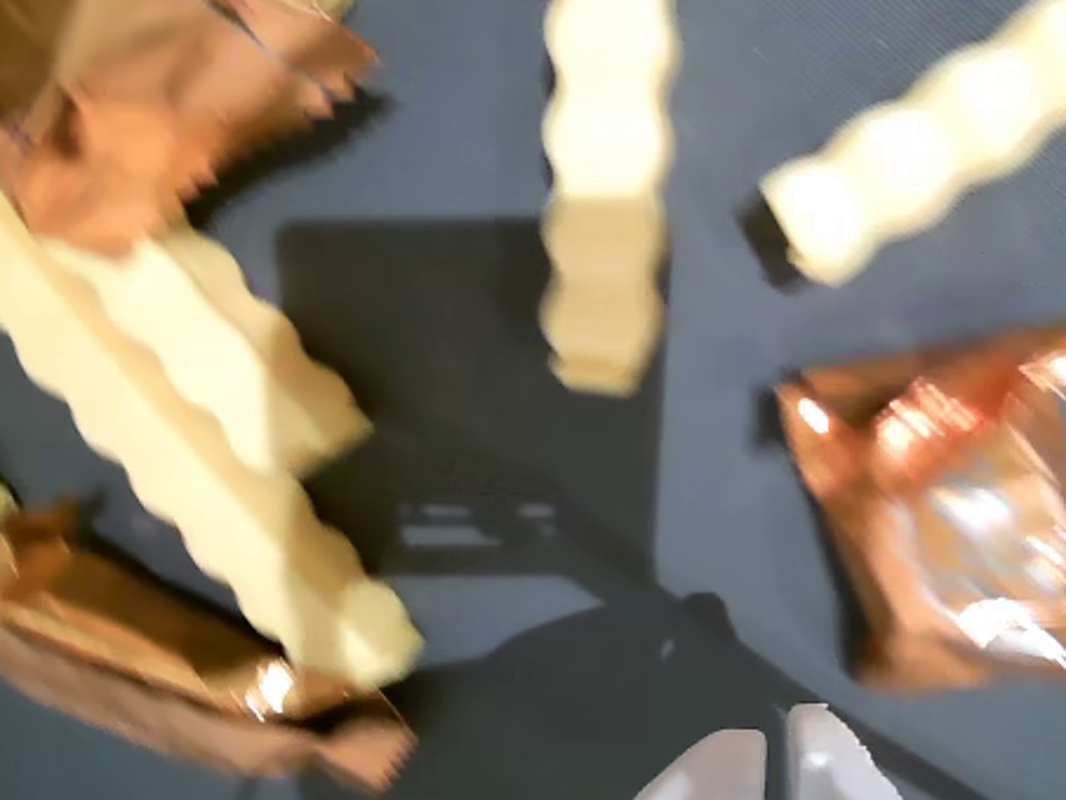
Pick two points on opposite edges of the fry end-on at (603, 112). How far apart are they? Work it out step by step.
True size ≈ 1.6 cm
Opposite edges: (546, 109), (668, 117)
Size in the image = √((668 − 546)² + (117 − 109)²) = 122 px
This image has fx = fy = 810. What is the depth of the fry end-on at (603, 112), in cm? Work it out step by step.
Distance = focal length × true size ÷ size in the image = 810 × 1.6 ÷ 122 = 10.6 cm
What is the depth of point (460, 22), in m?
0.106
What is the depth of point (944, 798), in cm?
13.9
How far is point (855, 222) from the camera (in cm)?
9.6
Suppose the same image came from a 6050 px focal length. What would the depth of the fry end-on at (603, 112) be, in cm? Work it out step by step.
Distance = focal length × true size ÷ size in the image = 6050 × 1.6 ÷ 122 = 79.3 cm
